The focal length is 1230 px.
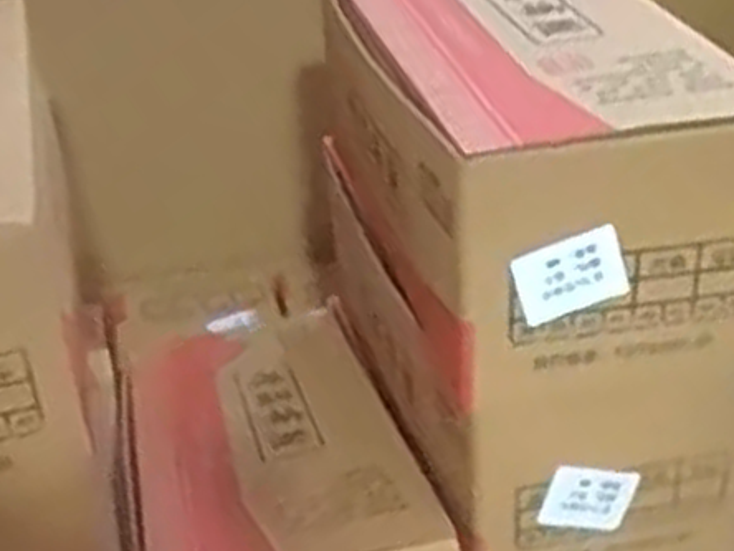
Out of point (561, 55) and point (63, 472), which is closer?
point (63, 472)

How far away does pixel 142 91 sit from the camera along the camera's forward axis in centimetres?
98.2

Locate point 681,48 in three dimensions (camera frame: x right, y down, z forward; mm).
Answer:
(131, -94, 521)

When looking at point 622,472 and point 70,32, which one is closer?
point 622,472

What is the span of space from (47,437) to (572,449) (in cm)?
21.6

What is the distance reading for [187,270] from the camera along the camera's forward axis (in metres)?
1.048

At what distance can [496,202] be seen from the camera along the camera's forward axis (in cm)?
44.8

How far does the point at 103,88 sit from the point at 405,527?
55.7 cm

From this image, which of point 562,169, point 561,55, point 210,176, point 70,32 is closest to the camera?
point 562,169

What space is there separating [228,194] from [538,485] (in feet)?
1.878

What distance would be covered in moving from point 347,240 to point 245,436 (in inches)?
5.86

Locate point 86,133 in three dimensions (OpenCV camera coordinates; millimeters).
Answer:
(-223, -112, 983)

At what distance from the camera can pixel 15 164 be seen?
0.450 metres

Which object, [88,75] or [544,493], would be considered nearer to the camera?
[544,493]

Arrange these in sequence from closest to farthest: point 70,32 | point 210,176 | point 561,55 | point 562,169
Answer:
point 562,169
point 561,55
point 70,32
point 210,176

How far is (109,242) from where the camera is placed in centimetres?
103.2

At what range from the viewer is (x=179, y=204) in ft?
3.383

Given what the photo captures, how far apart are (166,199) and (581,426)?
59.0 centimetres

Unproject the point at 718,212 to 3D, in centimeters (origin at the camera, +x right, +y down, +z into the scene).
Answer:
(13.1, -2.3, 46.5)

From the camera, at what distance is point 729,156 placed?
1.487 feet

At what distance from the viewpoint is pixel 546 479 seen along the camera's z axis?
1.700 ft

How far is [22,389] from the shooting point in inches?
16.93

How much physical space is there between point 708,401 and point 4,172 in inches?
11.64
